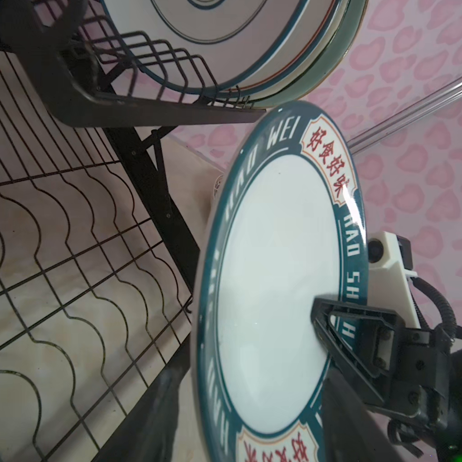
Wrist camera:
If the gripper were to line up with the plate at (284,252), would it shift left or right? right
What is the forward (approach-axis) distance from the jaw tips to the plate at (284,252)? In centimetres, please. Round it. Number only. 9
